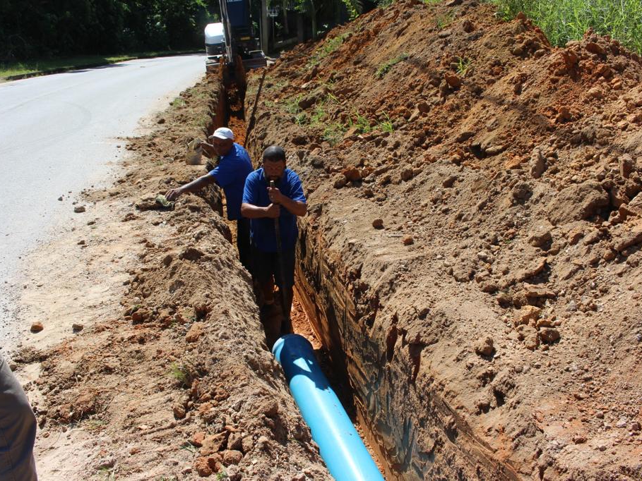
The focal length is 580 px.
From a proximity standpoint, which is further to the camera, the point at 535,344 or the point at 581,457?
the point at 535,344

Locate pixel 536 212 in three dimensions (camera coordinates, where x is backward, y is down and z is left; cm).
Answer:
(-479, -23, -177)

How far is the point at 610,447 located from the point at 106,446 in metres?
2.78

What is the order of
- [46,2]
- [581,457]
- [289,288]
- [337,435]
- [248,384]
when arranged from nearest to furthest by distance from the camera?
[581,457] < [248,384] < [337,435] < [289,288] < [46,2]

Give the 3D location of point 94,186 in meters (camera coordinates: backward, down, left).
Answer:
(-7.56, -0.70, 2.94)

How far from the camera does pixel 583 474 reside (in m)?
2.97

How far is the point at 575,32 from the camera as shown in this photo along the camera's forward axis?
6709 mm

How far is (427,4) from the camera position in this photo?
1045 centimetres

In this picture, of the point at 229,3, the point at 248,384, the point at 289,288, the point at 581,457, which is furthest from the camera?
the point at 229,3

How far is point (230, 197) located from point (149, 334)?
226cm

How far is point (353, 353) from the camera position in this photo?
5582 millimetres

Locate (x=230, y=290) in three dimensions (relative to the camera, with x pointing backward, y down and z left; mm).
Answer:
(-5020, 435, 780)

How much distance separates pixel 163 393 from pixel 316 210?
11.7ft

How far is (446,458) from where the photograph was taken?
3.83m

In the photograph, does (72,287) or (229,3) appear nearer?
(72,287)

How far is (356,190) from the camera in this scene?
6.82 meters

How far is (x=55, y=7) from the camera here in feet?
101

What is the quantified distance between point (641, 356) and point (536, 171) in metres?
2.12

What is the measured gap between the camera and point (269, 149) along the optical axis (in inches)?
211

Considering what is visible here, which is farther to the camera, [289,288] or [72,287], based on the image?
[289,288]

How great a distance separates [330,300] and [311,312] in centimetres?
110

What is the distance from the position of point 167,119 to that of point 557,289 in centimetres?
887

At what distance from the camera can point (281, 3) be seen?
26.0 m
